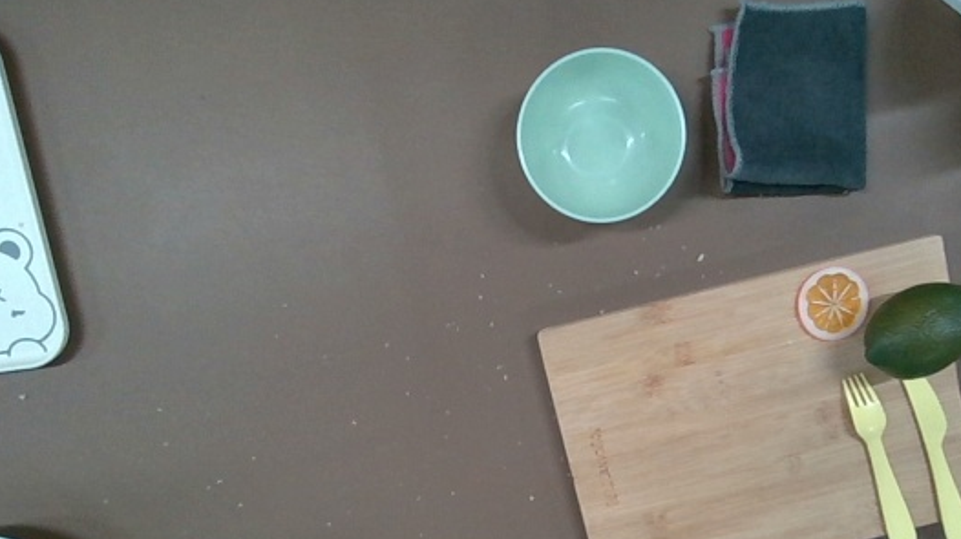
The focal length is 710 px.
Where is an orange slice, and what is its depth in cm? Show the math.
Pixel: (832, 298)
Opposite edges: (833, 267), (833, 340)
Size in the image = 340 − 267 = 73 px
Real size ≈ 5.8 cm
Distance from the camera = focal length × real size / size in the image = 710 × 5.8 / 73 = 56.4 cm
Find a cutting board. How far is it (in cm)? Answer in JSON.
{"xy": [718, 455], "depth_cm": 57.9}
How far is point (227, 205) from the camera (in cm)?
55.7
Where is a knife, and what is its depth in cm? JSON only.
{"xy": [925, 404], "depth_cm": 57.0}
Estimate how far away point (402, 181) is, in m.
0.556
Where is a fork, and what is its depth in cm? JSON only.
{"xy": [868, 413], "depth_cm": 56.4}
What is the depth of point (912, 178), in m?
0.557
